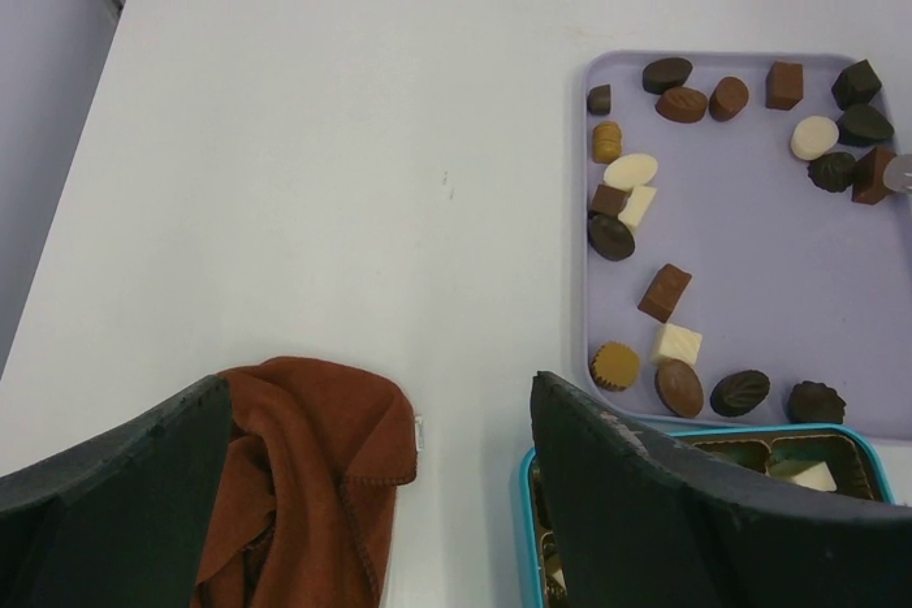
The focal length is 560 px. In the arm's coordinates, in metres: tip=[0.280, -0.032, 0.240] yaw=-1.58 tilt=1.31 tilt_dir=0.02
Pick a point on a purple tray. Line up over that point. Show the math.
Purple tray: pixel (804, 305)
Going straight down, the gripper lands at: (420, 491)
Error right in the picture ≈ 0.261 m
Error up in the picture ≈ 0.113 m
Picture right, in the arm's axes = (cos(yaw), sin(yaw)) = (cos(-1.58), sin(-1.58)) = (-0.009, -1.000)
Picture up, in the arm's axes = (-sin(yaw), cos(yaw)) = (1.000, -0.009)
Move = error right × picture right + error up × picture up = 0.261 × (-0.009, -1.000) + 0.113 × (1.000, -0.009) = (0.111, -0.262) m
Target = tip + move = (0.280, -0.032) + (0.111, -0.262) = (0.391, -0.294) m
Distance to move = √(0.111² + (-0.262)²) = 0.285 m
Lined up before the move (within 0.02 m)? 0.285 ≥ 0.02, so no
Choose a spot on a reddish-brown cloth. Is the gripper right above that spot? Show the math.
Reddish-brown cloth: pixel (321, 448)
Going straight down, the gripper lands at: (420, 491)
Error right in the picture ≈ -0.062 m
Error up in the picture ≈ 0.027 m
Picture right, in the arm's axes = (cos(yaw), sin(yaw)) = (cos(-1.58), sin(-1.58)) = (-0.009, -1.000)
Picture up, in the arm's axes = (-sin(yaw), cos(yaw)) = (1.000, -0.009)
Move = error right × picture right + error up × picture up = -0.062 × (-0.009, -1.000) + 0.027 × (1.000, -0.009) = (0.028, 0.062) m
Target = tip + move = (0.280, -0.032) + (0.028, 0.062) = (0.308, 0.030) m
Distance to move = √(0.028² + 0.062²) = 0.068 m
Lined up (within 0.02 m)? 0.068 ≥ 0.02, so no
